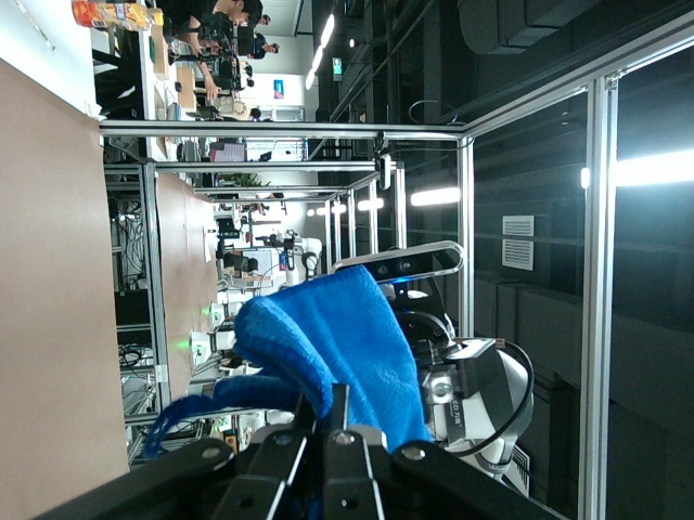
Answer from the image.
Q1. am i right that the point at x=61, y=300 is further from camera than the towel located at x=342, y=347
Write 1 for yes and 0 for no.
A1. 1

Q2. Let me know the depth of the point at x=17, y=342. Give it in centimeters. A rough figure will do. Write numbers in words.
A2. Seventy-five centimetres.

Q3. Could you estimate how far the point at x=385, y=352 is from the camera? Give it in centimeters. A rough figure will do. Write numbers in words.
A3. Eighteen centimetres.

Q4. Which one is farther, camera-wise: the point at x=487, y=368 or the point at x=102, y=157?
A4. The point at x=102, y=157.

